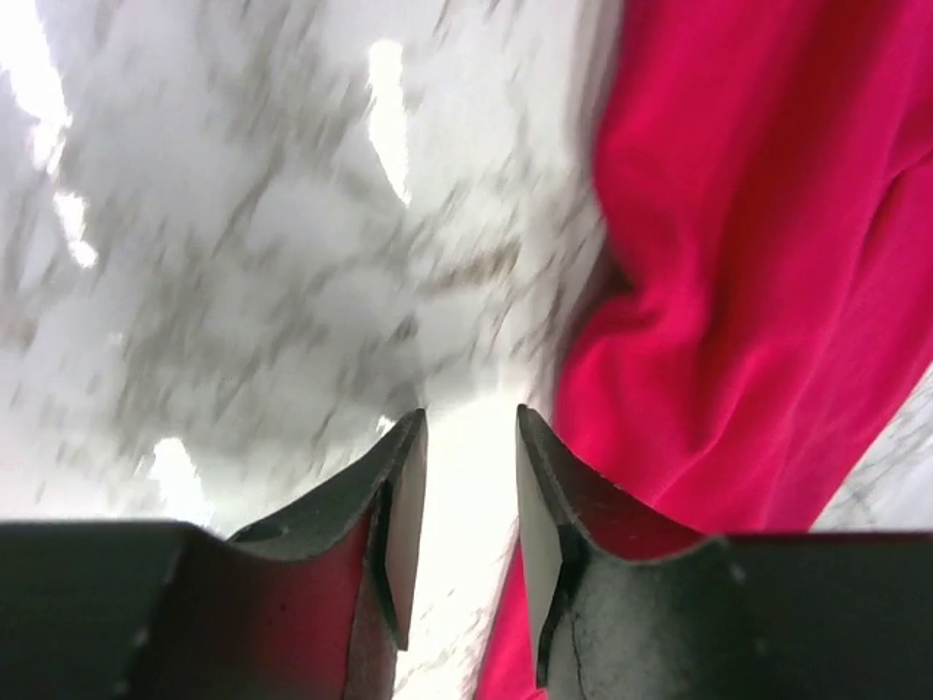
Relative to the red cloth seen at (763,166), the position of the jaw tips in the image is lower.
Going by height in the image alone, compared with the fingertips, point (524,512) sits lower.
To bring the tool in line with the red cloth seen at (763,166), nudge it right.
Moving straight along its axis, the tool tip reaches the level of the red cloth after 43mm.
